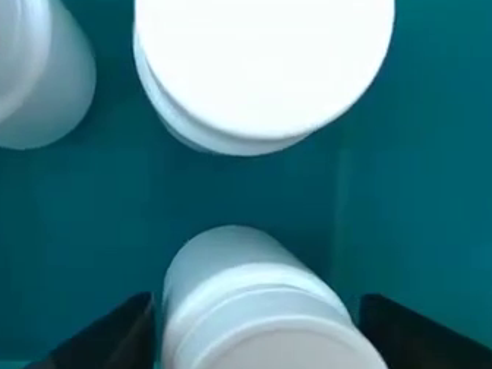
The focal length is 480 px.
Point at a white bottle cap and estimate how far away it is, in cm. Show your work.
Location: (265, 34)
Opposite edges: (142, 52), (385, 52)
Size in pixels = 385 - 142 = 243 px
Physical size: about 3.3 cm
Distance = focal length * physical size / size in pixels = 480 * 3.3 / 243 = 6.5 cm
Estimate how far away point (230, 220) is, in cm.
14.0
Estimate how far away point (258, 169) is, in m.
0.14
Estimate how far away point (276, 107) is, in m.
0.06
